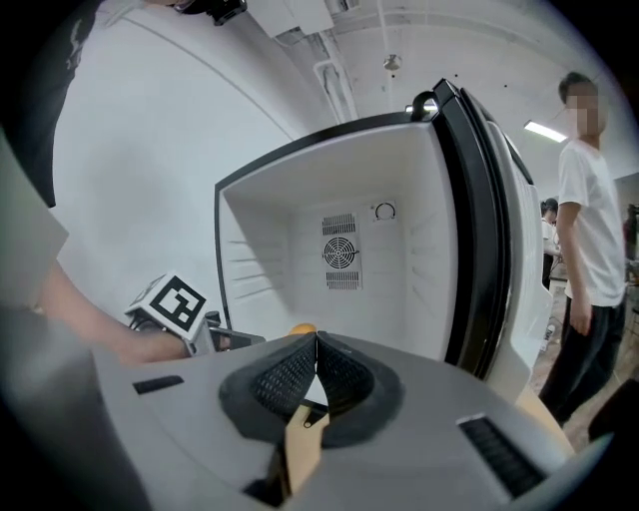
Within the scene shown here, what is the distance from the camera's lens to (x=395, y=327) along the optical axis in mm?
324

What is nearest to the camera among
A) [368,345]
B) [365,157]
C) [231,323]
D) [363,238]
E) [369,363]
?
[369,363]

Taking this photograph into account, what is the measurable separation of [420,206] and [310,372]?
23.9cm

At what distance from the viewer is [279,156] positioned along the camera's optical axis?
18.9 centimetres

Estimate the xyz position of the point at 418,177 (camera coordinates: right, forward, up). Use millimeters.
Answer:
(136, 173, 109)

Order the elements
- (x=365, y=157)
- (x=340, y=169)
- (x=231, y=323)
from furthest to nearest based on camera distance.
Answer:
(x=231, y=323), (x=340, y=169), (x=365, y=157)

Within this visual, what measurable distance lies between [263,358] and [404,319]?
0.352 m

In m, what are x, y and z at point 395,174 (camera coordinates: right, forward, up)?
(0.130, 0.224, 0.140)

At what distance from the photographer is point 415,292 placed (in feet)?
0.821

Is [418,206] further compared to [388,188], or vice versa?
[388,188]

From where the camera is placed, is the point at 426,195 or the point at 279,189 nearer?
the point at 426,195

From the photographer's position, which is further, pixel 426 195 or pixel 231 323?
pixel 231 323

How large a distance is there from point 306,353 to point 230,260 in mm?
257

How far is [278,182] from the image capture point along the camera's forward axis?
24.6 centimetres

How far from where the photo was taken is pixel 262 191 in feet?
0.893

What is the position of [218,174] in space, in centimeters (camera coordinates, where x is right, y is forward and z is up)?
(-43.1, 52.1, 34.6)

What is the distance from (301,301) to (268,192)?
0.304m

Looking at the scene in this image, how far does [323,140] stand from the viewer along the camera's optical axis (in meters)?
0.162

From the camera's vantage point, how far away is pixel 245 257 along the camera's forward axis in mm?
304

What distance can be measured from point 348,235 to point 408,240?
136mm

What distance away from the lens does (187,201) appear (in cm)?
41.4

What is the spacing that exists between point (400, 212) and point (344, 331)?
331 mm

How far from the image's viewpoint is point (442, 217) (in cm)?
12.7
